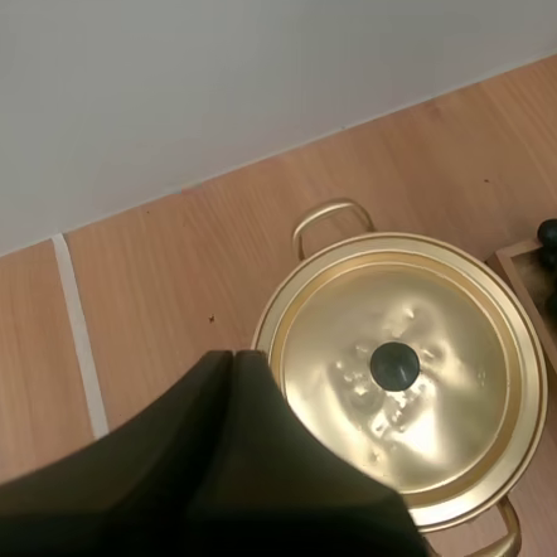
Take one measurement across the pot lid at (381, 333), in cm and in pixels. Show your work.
Physical size ≈ 17.1 cm
Opposite edges: (303, 262), (526, 465)
Apparent size = √((526 − 303)² + (465 − 262)²) = 302 px
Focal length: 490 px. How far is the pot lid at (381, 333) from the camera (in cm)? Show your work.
Depth = focal length × physical size ÷ apparent size = 490 × 17.1 ÷ 302 = 27.7 cm
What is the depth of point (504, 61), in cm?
41.3
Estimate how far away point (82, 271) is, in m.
0.413
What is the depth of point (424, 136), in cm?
41.7
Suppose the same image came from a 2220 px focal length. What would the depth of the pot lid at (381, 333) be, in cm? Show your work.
Depth = focal length × physical size ÷ apparent size = 2220 × 17.1 ÷ 302 = 125.7 cm
